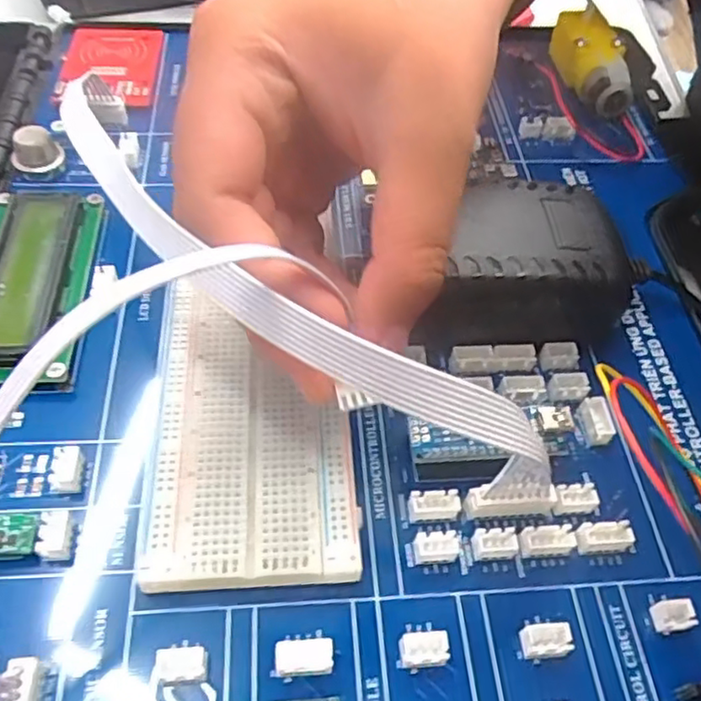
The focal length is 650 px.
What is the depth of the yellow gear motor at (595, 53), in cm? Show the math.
Edges: (561, 11), (621, 115)
True size ≈ 5.5 cm
Size in the image = √((621 − 561)² + (115 − 11)²) = 120 px
Distance = focal length × true size ÷ size in the image = 650 × 5.5 ÷ 120 = 29.8 cm
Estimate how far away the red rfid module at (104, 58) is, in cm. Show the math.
Edges: (61, 68), (159, 67)
True size ≈ 4.4 cm
Size in the image = √((159 − 61)² + (68 − 67)²) = 98 px
Distance = focal length × true size ÷ size in the image = 650 × 4.4 ÷ 98 = 29.2 cm
